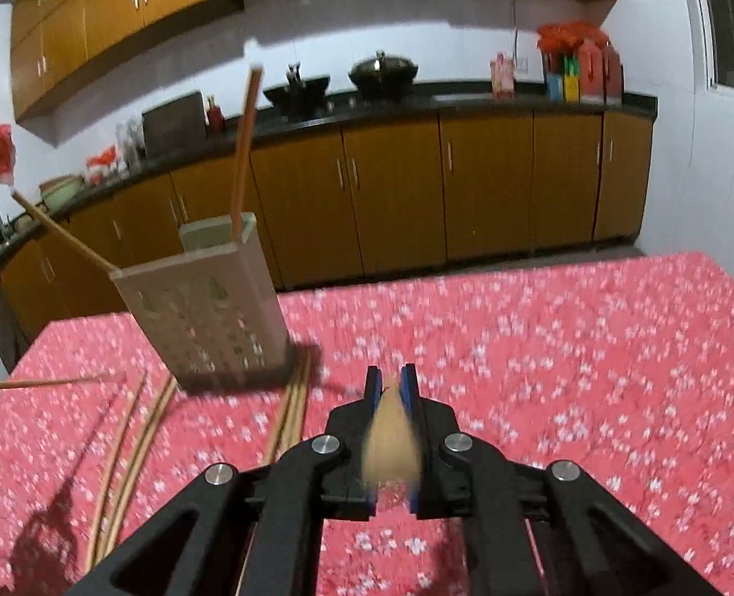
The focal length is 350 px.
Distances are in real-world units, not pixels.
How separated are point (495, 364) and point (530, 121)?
4.261 ft

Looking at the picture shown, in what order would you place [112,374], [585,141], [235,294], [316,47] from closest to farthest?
1. [235,294]
2. [112,374]
3. [585,141]
4. [316,47]

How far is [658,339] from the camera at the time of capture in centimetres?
26.0

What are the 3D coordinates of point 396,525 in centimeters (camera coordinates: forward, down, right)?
(18.4, 14.4, 1.6)

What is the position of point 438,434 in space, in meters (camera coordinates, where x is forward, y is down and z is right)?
(0.082, 0.035, 0.018)

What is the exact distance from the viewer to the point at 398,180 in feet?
4.292

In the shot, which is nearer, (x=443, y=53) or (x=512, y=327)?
(x=512, y=327)

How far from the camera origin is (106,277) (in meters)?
1.472

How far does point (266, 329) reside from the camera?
27.1 cm

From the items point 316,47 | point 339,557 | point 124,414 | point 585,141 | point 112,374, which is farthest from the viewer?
point 316,47

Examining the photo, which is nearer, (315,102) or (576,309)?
(576,309)

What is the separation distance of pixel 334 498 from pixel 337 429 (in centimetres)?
2.3

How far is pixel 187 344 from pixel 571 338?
0.356 metres

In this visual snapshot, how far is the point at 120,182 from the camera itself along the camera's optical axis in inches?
47.83

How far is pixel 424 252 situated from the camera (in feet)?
4.913

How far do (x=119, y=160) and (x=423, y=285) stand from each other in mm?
2136

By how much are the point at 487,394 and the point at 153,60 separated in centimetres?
224.9

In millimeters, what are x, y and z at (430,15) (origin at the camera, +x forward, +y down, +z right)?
(1331, -1469, 300)

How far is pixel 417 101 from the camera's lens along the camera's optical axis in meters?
1.298

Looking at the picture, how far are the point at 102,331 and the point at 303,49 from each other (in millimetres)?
1665

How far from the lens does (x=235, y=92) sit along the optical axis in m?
1.525

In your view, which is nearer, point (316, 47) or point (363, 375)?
point (363, 375)

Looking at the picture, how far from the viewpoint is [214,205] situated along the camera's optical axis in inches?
52.03
